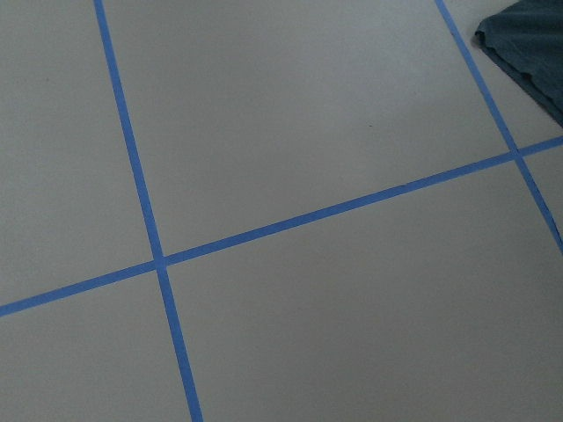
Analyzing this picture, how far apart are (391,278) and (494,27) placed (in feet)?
1.096

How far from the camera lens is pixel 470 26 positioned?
19.57 inches

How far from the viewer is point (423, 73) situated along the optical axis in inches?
18.82

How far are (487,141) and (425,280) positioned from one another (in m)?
0.177

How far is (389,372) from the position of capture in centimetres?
39.2

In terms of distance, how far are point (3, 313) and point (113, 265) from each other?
112 mm

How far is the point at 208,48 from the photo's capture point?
0.479 meters

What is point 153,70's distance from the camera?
470 mm

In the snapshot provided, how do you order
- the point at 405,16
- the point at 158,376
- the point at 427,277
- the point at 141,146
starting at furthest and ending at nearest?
the point at 405,16, the point at 141,146, the point at 427,277, the point at 158,376

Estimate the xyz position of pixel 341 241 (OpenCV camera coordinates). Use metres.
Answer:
(0.062, 0.029, 0.424)

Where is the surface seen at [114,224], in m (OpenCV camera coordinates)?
(-0.172, 0.012, 0.422)

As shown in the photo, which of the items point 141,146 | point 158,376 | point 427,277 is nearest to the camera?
point 158,376

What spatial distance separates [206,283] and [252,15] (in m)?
0.323

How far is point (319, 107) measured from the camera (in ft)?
1.519

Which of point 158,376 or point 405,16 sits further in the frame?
point 405,16

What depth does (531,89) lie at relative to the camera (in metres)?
0.475

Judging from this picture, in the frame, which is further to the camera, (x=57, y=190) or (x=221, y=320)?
(x=57, y=190)

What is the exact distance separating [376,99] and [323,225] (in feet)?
0.530

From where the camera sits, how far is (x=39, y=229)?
16.49 inches

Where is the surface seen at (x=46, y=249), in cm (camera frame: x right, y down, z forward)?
(-23.9, 3.6, 41.4)

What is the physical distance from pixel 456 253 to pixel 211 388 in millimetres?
278

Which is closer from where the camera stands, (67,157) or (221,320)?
(221,320)

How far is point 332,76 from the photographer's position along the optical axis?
1.555 feet
